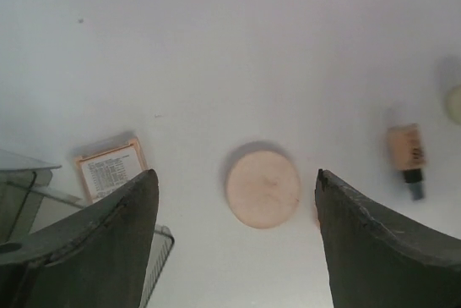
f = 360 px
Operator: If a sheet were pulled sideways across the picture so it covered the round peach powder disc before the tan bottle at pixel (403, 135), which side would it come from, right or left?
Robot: left
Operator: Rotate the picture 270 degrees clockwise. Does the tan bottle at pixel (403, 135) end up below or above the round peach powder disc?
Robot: above
